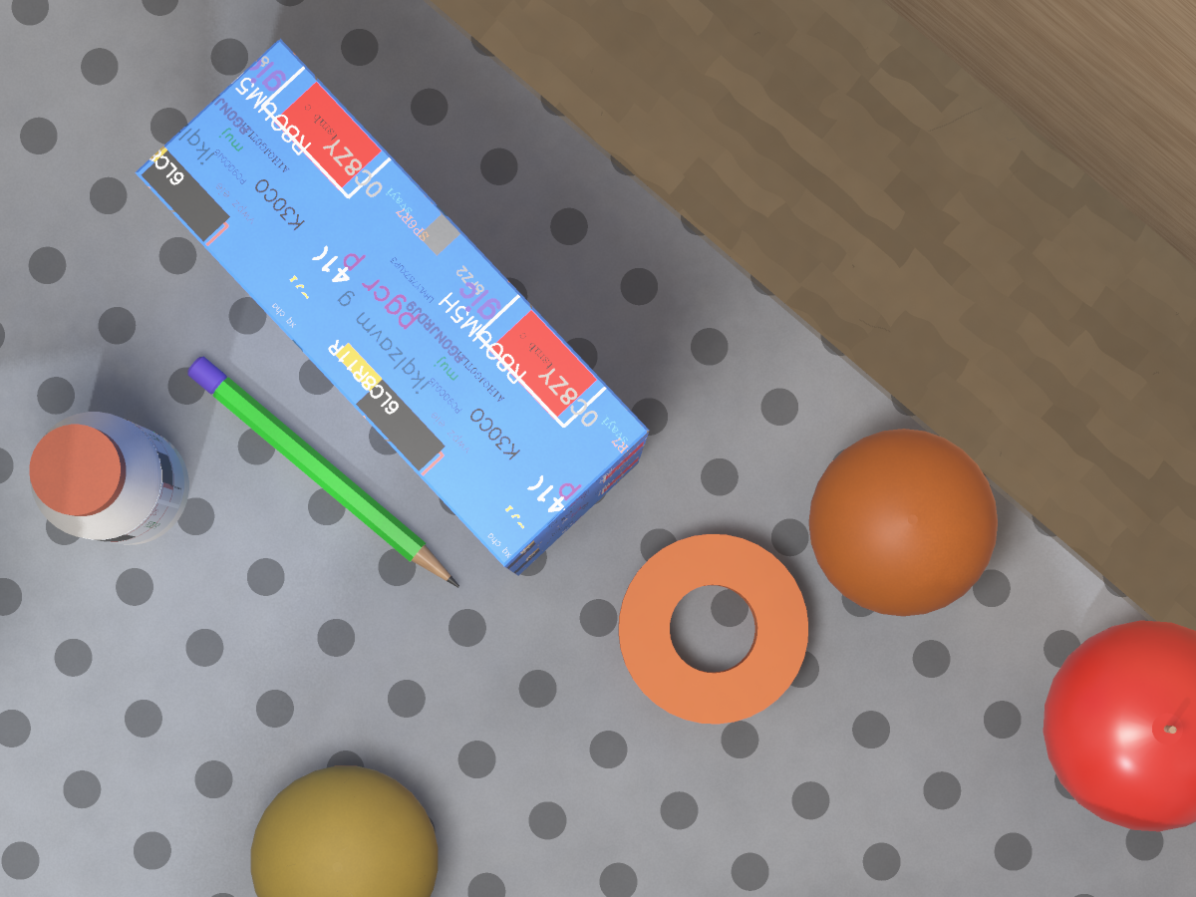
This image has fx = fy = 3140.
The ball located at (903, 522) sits 109.3 cm from the camera.
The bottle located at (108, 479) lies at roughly 103.3 cm from the camera.
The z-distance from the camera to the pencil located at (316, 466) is 115.2 cm.
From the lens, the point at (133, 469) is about 105.5 cm away.
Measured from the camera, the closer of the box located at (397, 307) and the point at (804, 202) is the box located at (397, 307).
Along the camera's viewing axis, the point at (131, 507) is 106.2 cm out.
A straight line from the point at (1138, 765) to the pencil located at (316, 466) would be 31.4 cm long.
